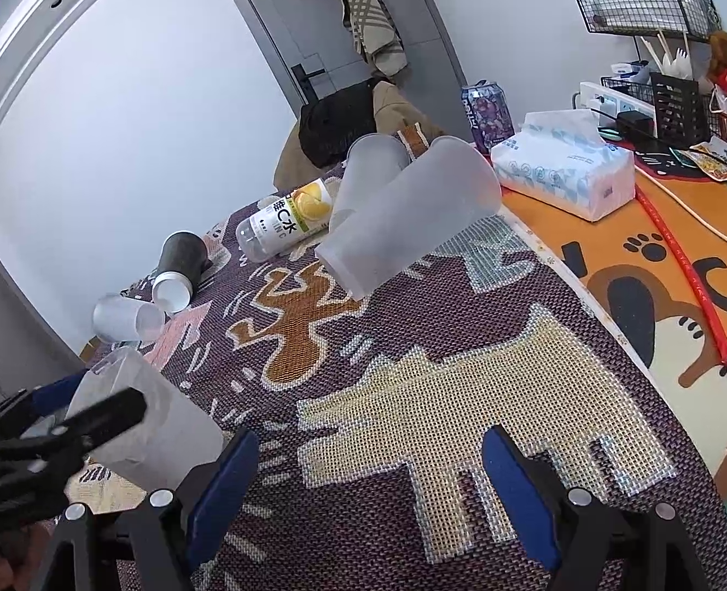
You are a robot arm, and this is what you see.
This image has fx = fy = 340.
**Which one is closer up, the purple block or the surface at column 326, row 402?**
No purple block in view, so I can't say.

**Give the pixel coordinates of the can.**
column 486, row 109

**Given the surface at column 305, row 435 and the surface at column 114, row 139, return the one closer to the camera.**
the surface at column 305, row 435

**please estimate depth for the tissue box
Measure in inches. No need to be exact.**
around 10 inches

